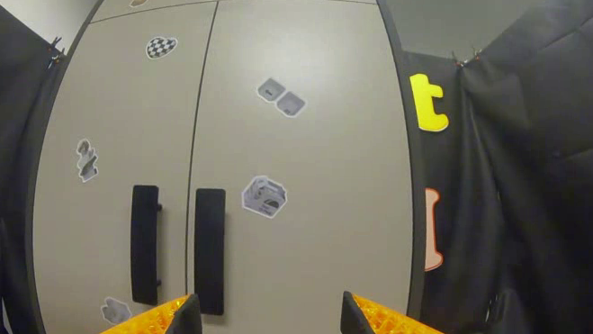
[request] Between pixel (119, 182) and pixel (252, 22), which is nearer the lens?
[reply] pixel (119, 182)
[request] What depth would a depth sensor at the camera report for the pale grey double-door shoe cabinet located at (235, 188)?
[reply] about 282 millimeters
[request] Is distance camera to pixel (480, 309) smaller than 300 millimeters?
[reply] no
[request] Which is the more distant of pixel (304, 4) and pixel (125, 198)?
[reply] pixel (304, 4)
